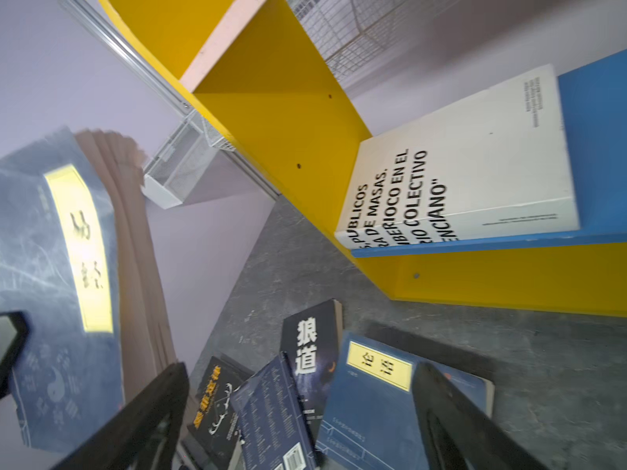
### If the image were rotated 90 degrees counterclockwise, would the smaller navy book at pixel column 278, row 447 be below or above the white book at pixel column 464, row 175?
below

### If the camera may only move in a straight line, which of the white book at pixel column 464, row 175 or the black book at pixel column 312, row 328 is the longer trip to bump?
the black book

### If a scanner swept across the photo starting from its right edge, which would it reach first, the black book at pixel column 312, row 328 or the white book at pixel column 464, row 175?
the white book

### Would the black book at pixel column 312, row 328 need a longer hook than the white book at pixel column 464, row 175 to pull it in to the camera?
yes

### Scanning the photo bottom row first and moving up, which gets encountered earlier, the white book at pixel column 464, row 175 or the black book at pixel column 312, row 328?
the black book

